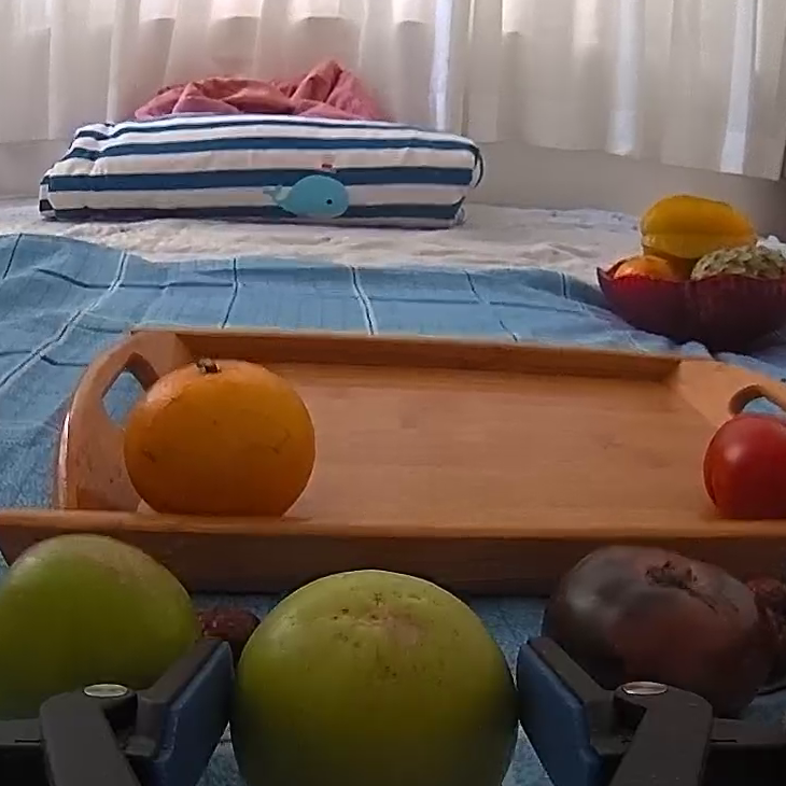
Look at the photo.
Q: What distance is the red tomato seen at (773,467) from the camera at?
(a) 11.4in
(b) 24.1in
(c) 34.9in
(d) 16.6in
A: (a) 11.4in
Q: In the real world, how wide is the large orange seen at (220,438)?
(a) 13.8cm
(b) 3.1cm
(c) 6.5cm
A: (c) 6.5cm
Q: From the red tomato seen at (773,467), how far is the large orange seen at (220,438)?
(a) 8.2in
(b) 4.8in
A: (a) 8.2in
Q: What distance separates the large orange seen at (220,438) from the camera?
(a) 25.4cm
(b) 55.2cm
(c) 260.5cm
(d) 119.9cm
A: (a) 25.4cm
